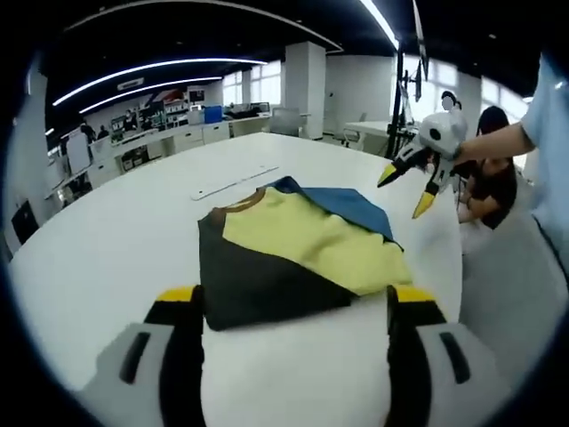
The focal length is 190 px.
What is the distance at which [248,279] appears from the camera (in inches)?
8.09

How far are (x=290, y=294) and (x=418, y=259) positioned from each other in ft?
0.744

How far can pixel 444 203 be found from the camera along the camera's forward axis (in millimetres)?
425

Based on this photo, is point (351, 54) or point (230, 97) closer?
point (351, 54)

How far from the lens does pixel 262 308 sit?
181mm

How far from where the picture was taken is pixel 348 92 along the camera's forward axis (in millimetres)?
4169

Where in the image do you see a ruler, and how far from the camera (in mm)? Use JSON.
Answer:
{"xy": [233, 181], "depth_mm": 504}

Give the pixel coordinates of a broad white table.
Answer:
(108, 222)

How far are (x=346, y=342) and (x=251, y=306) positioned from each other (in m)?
0.113

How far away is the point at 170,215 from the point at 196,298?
13.88 inches

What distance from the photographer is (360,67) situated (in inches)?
142.83

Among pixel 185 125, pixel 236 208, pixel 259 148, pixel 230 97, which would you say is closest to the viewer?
pixel 236 208

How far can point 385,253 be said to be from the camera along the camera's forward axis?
0.747 ft

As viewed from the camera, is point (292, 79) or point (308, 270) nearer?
point (308, 270)

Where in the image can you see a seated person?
(487,178)

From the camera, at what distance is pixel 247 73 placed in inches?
203.55

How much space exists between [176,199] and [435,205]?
70.2 centimetres

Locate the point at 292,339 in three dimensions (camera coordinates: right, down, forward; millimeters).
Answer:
(-1, 140, 166)

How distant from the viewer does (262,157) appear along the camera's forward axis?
0.692 metres

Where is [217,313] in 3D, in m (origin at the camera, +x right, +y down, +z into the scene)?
(-0.083, 0.114, 0.170)

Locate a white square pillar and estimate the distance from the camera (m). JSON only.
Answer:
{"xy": [304, 87], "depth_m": 3.675}
